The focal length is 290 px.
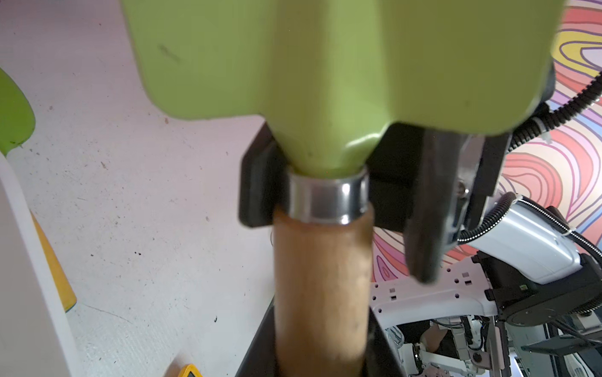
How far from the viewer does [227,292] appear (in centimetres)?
41.1

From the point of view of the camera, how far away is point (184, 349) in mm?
330

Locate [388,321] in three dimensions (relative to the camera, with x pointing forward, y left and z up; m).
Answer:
(0.434, -0.131, -0.181)

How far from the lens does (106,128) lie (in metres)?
0.298

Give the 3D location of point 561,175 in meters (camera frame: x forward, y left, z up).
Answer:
(0.583, -0.560, 0.028)

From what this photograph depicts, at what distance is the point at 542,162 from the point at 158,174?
727 millimetres

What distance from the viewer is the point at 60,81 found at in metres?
0.265

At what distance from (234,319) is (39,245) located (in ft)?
0.930

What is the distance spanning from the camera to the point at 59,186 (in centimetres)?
25.1

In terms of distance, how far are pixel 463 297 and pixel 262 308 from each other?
29.6cm

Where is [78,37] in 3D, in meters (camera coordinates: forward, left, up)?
(0.287, 0.223, 0.143)

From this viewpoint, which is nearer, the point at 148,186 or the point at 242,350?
the point at 148,186

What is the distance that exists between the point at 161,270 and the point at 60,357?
154mm

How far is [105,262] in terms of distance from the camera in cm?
27.3

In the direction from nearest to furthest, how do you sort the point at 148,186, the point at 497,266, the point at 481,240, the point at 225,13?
the point at 225,13 → the point at 481,240 → the point at 148,186 → the point at 497,266

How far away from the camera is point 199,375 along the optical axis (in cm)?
32.2

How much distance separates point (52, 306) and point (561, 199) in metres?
0.828

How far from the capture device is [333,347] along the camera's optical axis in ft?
0.226

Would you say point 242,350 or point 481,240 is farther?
point 242,350

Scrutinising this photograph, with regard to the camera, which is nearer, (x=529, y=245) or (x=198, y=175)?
(x=529, y=245)

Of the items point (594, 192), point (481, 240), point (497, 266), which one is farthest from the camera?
point (594, 192)

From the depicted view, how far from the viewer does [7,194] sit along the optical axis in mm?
161

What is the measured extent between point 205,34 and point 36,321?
198mm
